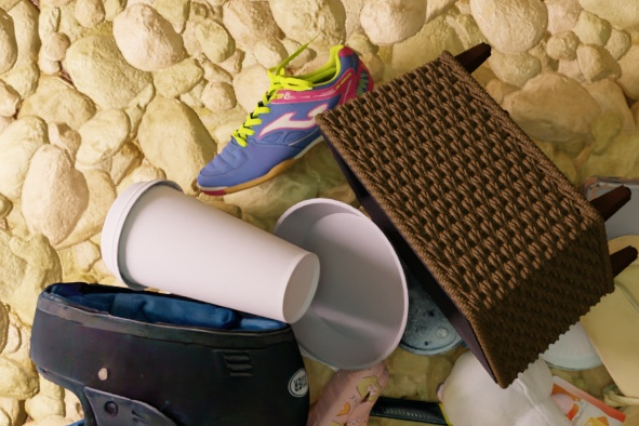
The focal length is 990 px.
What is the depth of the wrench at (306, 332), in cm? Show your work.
Opposite edges: (203, 299), (342, 371)
Physical span across the view ≈ 19.2 cm
Apparent span = sqrt((342 - 203)^2 + (371 - 299)^2) = 157 px
Depth = focal length * physical span / apparent span = 990 * 19.2 / 157 = 121.1 cm
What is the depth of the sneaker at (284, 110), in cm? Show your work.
Opposite edges: (351, 47), (205, 194)
Physical span across the view ≈ 24.2 cm
Apparent span = sqrt((351 - 205)^2 + (194 - 47)^2) = 207 px
Depth = focal length * physical span / apparent span = 990 * 24.2 / 207 = 115.7 cm
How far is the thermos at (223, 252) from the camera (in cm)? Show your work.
Opposite edges: (104, 223), (320, 273)
Physical span across the view ≈ 24.7 cm
Apparent span = sqrt((320 - 104)^2 + (273 - 223)^2) = 222 px
Depth = focal length * physical span / apparent span = 990 * 24.7 / 222 = 110.1 cm
